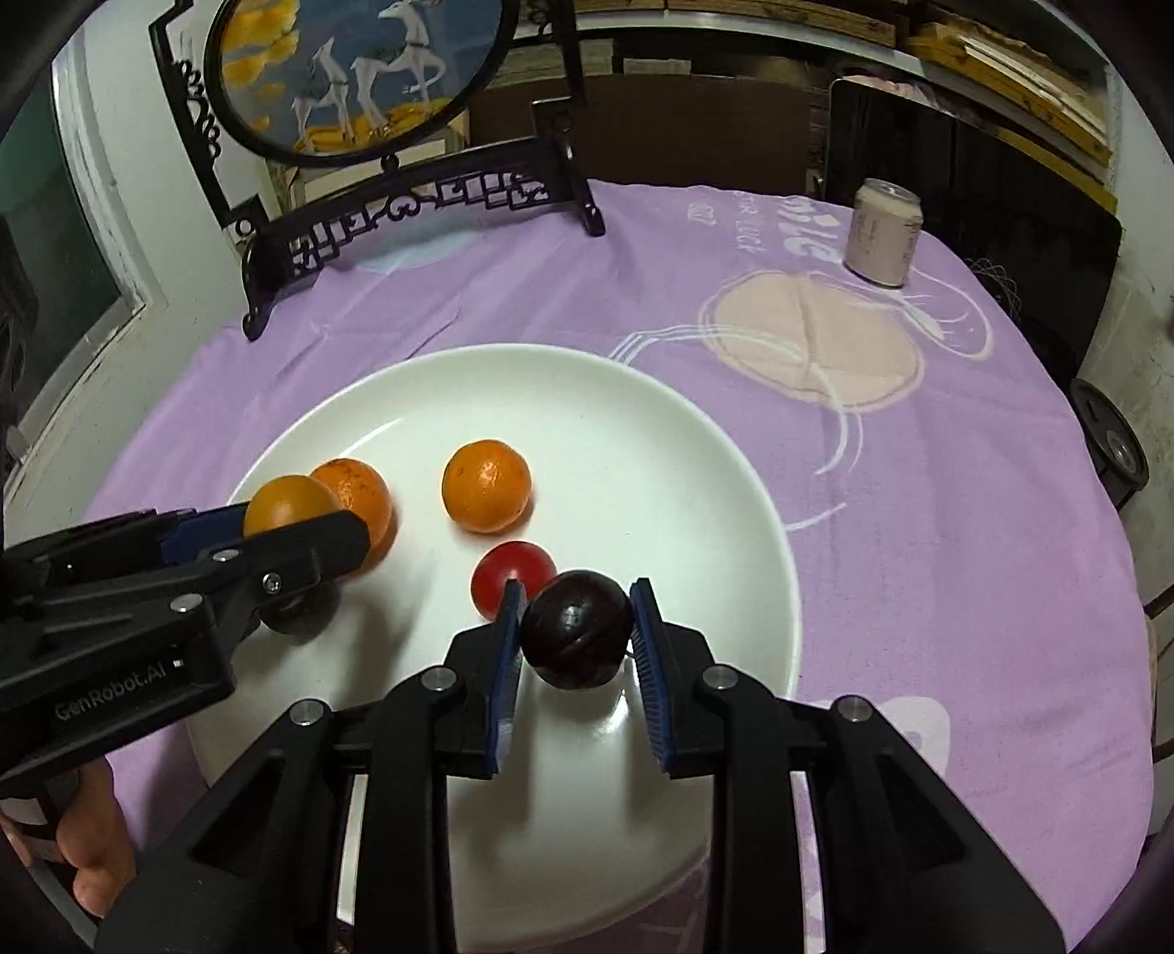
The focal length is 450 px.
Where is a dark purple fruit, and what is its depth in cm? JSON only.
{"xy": [577, 627], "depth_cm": 10.3}
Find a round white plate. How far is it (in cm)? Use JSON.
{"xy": [580, 833], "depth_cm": 11.3}
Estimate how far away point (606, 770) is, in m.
0.128
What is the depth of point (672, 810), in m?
0.109
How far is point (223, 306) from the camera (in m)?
0.951
